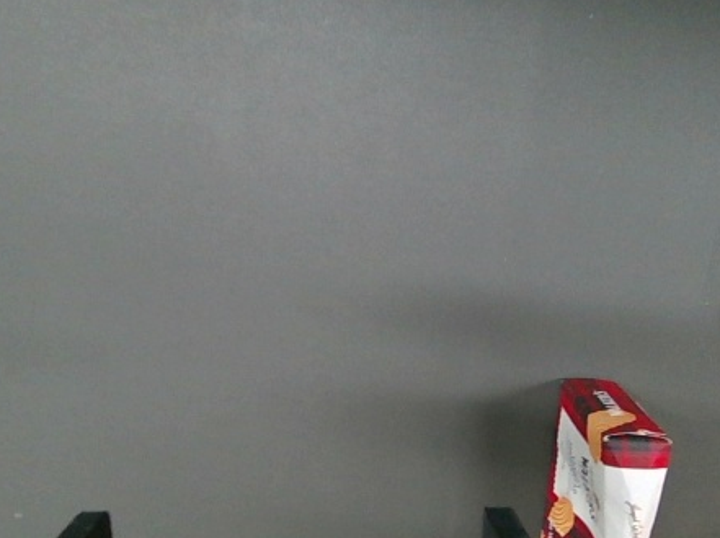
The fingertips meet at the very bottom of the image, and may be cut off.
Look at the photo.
> In which lateral direction, left or right, does the box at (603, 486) sit relative to the gripper?
right
> tcp to the box along the approach axis, how far
0.223 meters
